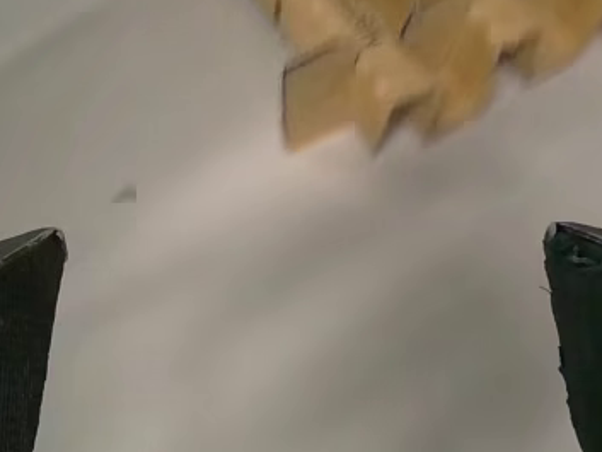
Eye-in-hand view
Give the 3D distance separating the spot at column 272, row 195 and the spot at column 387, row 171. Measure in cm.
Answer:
4.3 centimetres
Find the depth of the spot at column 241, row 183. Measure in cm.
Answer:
24.4 centimetres
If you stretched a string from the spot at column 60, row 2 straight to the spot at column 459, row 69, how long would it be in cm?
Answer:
17.1 centimetres
